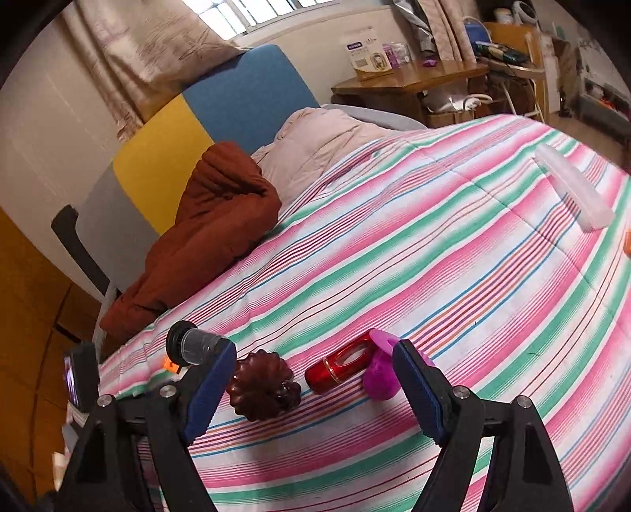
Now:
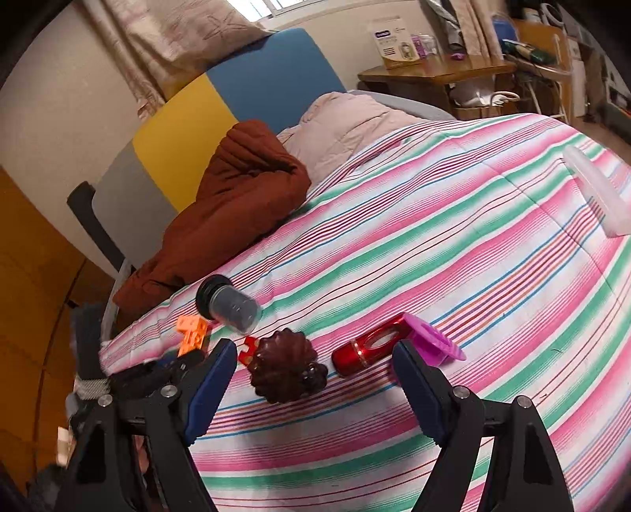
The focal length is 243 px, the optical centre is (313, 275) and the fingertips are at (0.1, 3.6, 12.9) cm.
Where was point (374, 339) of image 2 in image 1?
[345, 356]
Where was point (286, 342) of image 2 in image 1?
[261, 362]
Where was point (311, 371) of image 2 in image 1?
[284, 390]
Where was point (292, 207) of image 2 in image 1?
[265, 229]
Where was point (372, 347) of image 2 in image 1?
[344, 364]
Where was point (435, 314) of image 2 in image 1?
[405, 328]
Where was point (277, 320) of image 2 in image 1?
[254, 341]
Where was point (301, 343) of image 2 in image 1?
[276, 363]
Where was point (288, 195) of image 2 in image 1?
[260, 217]
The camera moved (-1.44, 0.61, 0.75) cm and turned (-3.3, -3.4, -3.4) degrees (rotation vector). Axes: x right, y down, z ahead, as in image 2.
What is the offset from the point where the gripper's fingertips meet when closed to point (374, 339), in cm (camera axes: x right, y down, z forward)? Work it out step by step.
Same point in image 1: (345, 356)
Lens distortion: too large to triangulate
Depth by eye ≈ 17.4 cm
Right of the camera ≈ 4.5 cm
Down from the camera ≈ 4.8 cm
From the fingertips = (right, down, depth) - fingertips = (4.5, 4.8, 17.4) - (0.1, 3.6, 12.9) = (4.4, 1.2, 4.5) cm
Between the fingers? no
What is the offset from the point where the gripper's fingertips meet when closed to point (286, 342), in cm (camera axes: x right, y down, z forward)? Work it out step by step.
Same point in image 1: (261, 362)
Lens distortion: too large to triangulate
Depth by eye ≈ 18.1 cm
Right of the camera ≈ -2.1 cm
Down from the camera ≈ 5.2 cm
From the fingertips = (right, down, depth) - fingertips = (-2.1, 5.2, 18.1) - (0.1, 3.6, 12.9) = (-2.2, 1.6, 5.2) cm
Between the fingers? no
